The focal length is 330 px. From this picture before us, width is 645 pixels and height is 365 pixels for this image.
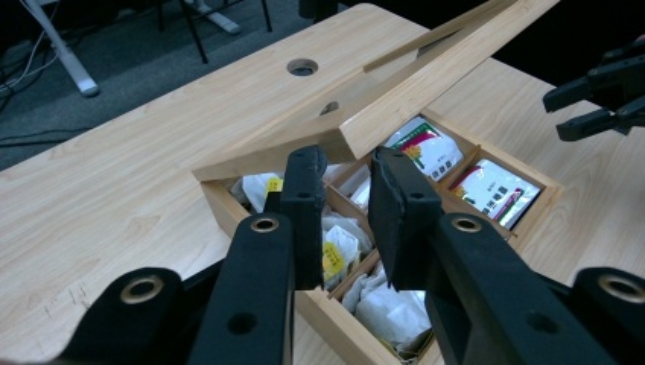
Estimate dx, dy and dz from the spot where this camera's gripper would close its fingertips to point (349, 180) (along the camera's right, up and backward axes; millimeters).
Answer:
(15, 4, -198)

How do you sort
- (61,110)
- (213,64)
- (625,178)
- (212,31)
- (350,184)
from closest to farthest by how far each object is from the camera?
(350,184) → (625,178) → (61,110) → (213,64) → (212,31)

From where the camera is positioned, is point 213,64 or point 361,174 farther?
point 213,64

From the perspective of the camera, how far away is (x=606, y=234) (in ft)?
1.143

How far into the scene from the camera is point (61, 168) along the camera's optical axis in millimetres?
385

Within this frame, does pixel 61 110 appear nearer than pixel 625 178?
No

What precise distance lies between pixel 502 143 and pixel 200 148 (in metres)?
0.388

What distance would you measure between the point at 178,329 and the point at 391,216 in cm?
5.5

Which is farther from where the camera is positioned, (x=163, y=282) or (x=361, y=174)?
(x=361, y=174)

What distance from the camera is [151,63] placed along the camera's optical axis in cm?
163.9

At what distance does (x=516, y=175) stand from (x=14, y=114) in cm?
184.8

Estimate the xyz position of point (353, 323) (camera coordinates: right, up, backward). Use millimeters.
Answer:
(20, -92, -216)

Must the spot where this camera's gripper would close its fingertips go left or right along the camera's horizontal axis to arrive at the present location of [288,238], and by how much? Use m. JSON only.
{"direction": "left", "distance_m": 0.017}

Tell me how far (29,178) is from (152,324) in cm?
44.7

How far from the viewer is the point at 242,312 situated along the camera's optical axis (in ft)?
0.172

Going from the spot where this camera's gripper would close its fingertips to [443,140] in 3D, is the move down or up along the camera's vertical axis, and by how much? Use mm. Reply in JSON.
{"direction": "up", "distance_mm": 44}

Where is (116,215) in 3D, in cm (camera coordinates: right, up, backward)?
(-21.9, -3.4, -34.7)

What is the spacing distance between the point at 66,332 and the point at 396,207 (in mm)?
327

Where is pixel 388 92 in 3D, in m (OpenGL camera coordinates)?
(0.027, 0.037, -0.136)

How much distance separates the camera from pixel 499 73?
0.524m

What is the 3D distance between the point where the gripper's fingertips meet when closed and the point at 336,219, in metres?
0.168

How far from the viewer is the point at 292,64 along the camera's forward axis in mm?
527

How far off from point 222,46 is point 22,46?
991 millimetres

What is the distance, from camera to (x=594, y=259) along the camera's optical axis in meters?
0.331

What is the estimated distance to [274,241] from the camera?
0.230 ft

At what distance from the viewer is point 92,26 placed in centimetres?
180.7

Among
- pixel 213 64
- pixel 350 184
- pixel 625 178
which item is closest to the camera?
pixel 350 184
